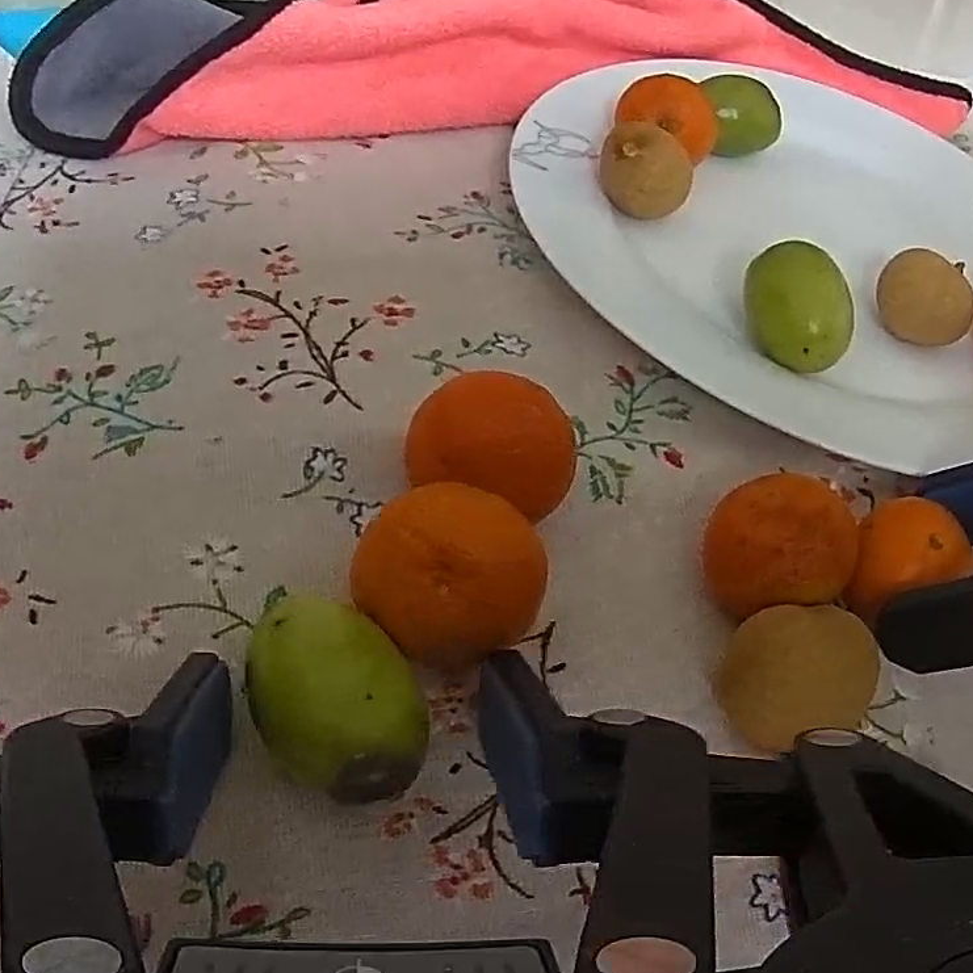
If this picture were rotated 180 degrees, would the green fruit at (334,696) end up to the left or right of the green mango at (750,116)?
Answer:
right
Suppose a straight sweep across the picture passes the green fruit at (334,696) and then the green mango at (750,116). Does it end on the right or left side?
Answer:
right
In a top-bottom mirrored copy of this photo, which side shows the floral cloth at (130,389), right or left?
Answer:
left
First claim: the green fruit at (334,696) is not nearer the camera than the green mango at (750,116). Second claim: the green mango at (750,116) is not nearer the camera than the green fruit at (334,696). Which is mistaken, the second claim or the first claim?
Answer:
the first claim
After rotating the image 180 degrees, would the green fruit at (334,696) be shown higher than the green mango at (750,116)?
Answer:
yes
